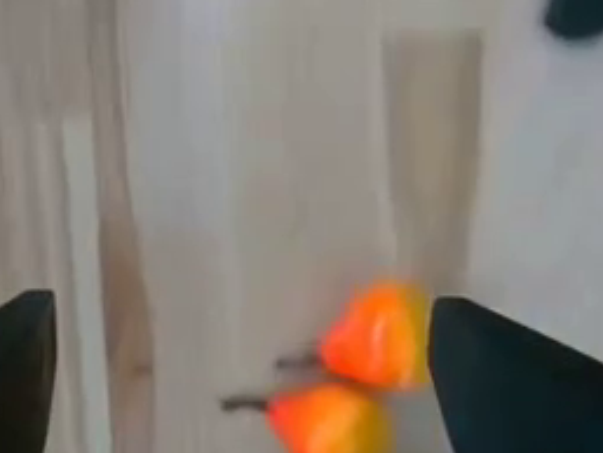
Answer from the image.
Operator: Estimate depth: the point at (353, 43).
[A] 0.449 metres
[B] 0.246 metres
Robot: B
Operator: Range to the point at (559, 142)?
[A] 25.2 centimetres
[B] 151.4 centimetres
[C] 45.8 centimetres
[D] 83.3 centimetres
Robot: A
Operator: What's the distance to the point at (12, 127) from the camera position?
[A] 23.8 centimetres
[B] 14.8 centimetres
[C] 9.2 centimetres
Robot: A
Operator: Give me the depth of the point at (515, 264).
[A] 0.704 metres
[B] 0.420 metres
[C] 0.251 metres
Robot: C
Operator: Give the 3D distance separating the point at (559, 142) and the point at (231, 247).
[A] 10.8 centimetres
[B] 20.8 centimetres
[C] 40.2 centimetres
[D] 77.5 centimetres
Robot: A
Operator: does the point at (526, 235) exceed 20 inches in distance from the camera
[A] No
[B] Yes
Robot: A
